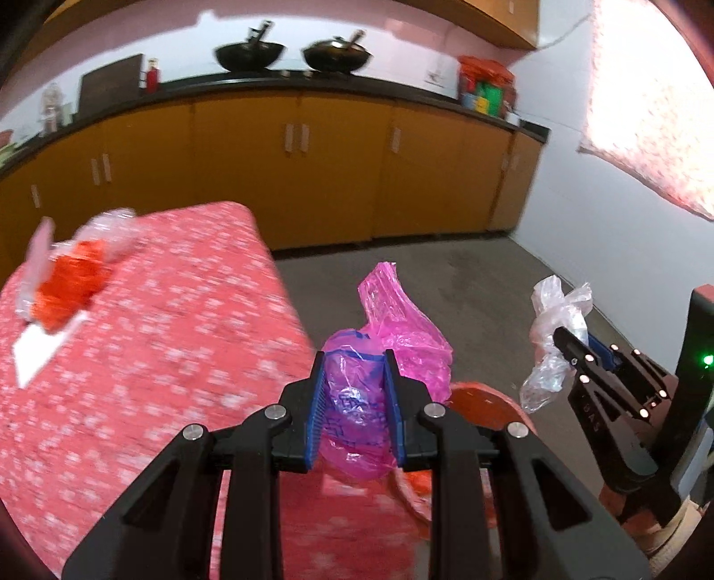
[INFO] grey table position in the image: Not in frame.
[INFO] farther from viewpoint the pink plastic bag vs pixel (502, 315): Pixel (502, 315).
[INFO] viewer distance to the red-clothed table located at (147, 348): 18.4 cm.
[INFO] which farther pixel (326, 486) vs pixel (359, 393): Pixel (326, 486).
